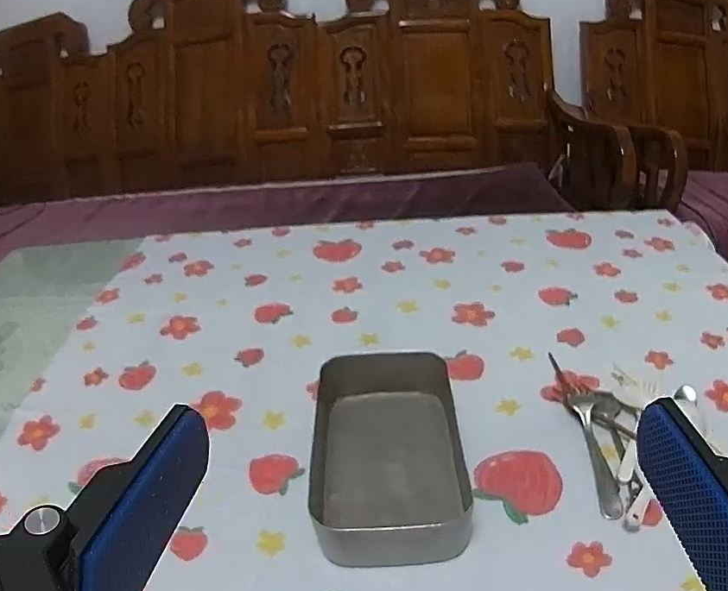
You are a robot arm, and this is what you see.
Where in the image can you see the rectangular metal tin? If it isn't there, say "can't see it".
(391, 458)
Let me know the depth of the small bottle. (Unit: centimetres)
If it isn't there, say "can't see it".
can't see it
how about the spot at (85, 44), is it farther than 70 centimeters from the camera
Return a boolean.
true
